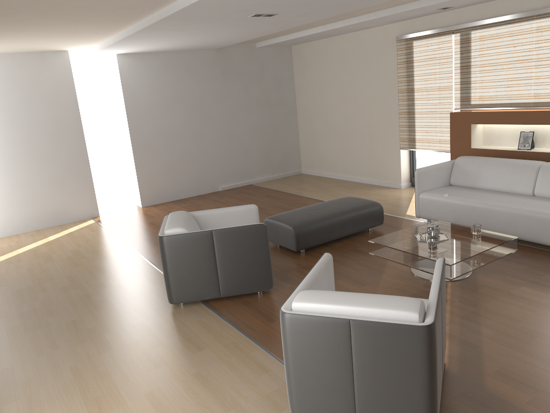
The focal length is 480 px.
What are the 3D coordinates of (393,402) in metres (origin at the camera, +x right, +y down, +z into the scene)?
(0.56, 0.93, 2.26)

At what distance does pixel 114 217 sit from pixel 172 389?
5122 mm

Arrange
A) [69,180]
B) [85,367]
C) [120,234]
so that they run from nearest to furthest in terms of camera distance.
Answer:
[85,367], [120,234], [69,180]

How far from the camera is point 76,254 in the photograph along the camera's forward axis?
19.3ft

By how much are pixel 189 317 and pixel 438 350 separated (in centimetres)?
222

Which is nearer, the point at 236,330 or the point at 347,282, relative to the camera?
the point at 236,330

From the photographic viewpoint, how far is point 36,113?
7046 millimetres

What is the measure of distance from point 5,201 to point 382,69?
19.8ft

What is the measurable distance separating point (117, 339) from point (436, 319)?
8.13 feet

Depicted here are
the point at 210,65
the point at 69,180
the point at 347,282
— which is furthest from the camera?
the point at 210,65

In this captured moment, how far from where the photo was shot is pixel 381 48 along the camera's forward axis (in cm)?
738

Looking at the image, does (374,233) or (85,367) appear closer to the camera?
(85,367)

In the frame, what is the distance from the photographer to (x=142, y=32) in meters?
5.49

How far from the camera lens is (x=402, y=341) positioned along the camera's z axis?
2.16 metres

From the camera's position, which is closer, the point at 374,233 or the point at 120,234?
the point at 374,233

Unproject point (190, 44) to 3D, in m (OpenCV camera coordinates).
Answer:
(-1.27, -2.45, 7.22)

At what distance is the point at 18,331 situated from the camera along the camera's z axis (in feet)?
13.0

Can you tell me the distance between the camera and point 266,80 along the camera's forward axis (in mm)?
9080

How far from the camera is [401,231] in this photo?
457 centimetres

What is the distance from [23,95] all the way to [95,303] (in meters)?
4.10

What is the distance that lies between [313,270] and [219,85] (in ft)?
20.9

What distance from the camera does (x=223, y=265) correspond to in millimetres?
4024

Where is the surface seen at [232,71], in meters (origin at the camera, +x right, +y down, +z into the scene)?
(-0.77, -2.45, 8.67)
